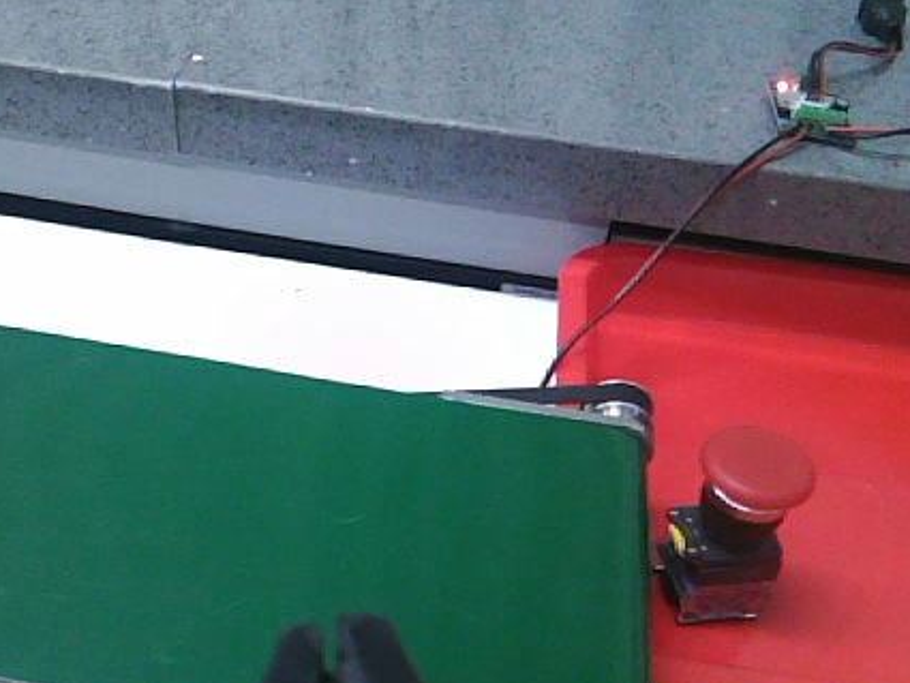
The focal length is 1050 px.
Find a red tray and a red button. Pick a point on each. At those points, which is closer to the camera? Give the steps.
Red tray: pixel (885, 371), depth ≈ 52.2 cm
Red button: pixel (756, 467), depth ≈ 36.8 cm
Comparison: 36.8 < 52.2
Closer: red button
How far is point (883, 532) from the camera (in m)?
0.450
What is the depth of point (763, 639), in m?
0.409
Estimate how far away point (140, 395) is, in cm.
38.9
